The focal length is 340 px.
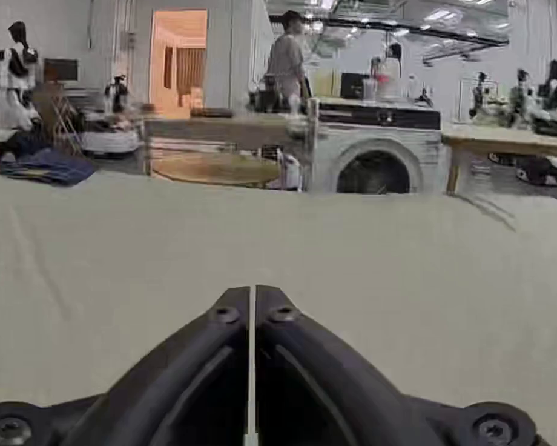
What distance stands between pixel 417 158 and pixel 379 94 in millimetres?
571

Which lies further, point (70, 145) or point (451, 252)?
point (70, 145)

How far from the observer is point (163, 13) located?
534.5cm

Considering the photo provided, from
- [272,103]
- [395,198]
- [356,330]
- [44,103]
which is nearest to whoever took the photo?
[356,330]

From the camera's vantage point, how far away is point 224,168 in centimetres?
186.8

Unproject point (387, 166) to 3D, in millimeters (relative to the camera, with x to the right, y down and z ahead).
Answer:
(499, -241, 1512)

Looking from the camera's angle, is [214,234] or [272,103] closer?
[214,234]

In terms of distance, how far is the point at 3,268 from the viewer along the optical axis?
44.0cm

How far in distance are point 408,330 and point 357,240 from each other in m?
0.305

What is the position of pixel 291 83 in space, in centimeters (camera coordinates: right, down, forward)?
(12.4, -116.9, 275.6)

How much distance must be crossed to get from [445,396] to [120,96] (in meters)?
3.925

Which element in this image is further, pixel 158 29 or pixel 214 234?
pixel 158 29

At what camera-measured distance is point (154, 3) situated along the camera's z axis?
17.138 ft

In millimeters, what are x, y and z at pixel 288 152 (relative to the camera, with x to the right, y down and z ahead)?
(52, -348, 1690)

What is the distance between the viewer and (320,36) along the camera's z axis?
7327mm

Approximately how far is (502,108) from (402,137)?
18.632 ft

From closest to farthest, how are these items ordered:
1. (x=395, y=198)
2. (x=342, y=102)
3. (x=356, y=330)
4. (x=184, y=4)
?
(x=356, y=330) → (x=395, y=198) → (x=342, y=102) → (x=184, y=4)

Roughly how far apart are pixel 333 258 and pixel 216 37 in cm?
609.4

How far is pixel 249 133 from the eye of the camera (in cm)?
153.6

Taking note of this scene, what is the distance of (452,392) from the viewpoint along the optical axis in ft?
1.107

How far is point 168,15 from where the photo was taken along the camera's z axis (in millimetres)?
5446

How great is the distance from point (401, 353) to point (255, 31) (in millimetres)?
6900

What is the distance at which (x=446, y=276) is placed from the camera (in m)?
0.588
